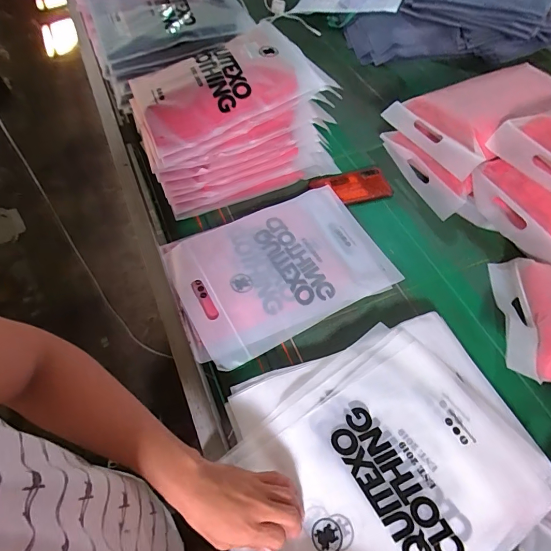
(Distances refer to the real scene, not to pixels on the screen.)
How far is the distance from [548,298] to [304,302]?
38.1cm

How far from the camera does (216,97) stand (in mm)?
682

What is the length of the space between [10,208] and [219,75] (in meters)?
1.71

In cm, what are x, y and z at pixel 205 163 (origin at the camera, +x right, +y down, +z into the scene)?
(-13.1, -20.8, 71.7)

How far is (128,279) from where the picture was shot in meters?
1.63

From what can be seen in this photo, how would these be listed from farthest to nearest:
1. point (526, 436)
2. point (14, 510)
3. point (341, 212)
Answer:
point (341, 212) → point (526, 436) → point (14, 510)

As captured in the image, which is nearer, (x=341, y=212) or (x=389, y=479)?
(x=389, y=479)

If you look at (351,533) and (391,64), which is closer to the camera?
(351,533)

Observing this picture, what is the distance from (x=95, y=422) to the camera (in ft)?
1.37

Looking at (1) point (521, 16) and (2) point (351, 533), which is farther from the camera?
(1) point (521, 16)

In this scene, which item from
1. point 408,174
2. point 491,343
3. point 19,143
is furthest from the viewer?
point 19,143

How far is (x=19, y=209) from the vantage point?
6.400 feet

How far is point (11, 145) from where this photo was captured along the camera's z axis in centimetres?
199.5

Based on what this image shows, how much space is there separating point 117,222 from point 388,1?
1469 mm

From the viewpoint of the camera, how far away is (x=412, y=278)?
2.241 ft

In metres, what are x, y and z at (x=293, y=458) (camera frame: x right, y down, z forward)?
(0.023, 0.236, 0.497)

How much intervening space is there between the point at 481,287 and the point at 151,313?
126.3cm

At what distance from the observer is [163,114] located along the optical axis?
68.0cm

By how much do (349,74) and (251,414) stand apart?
36.54 inches

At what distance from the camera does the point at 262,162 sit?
0.75 meters

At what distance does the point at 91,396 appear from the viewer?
426 mm

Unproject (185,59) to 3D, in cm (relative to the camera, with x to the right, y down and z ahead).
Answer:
(-17.9, -42.7, 76.2)

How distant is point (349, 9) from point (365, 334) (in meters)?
0.96
